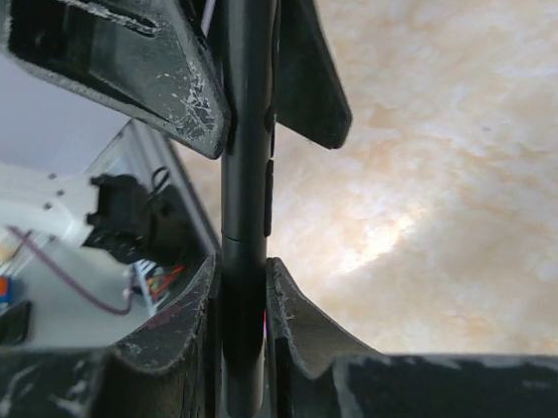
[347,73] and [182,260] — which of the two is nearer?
[347,73]

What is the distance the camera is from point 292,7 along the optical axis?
14.6 centimetres

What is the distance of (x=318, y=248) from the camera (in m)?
0.46

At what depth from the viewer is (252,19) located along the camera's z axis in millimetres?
99

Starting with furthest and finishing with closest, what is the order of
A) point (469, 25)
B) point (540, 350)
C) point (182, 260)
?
point (182, 260) → point (469, 25) → point (540, 350)

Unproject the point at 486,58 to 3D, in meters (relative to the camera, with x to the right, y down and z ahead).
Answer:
(0.200, -0.146, 0.421)

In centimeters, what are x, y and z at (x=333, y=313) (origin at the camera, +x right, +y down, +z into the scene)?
(5.3, 10.2, 42.5)

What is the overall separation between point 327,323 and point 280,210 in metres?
0.41

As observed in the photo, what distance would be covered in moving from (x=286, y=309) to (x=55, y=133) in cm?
74.5

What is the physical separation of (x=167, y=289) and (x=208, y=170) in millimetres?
172

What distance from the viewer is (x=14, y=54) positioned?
12.6 centimetres

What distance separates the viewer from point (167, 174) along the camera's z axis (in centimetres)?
64.0

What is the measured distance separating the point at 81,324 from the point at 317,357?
2.195ft

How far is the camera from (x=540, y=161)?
0.36 metres

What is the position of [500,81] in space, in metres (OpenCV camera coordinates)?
(0.205, -0.118, 0.405)

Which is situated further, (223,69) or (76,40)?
(76,40)

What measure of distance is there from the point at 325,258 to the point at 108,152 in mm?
509

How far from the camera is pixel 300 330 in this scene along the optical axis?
0.282 feet

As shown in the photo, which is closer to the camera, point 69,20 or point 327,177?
point 69,20

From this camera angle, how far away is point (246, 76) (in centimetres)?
10.2

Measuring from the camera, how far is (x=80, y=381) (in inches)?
1.26

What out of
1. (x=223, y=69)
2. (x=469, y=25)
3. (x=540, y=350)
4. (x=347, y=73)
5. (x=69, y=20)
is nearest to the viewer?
(x=223, y=69)

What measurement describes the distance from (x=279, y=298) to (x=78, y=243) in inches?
15.83
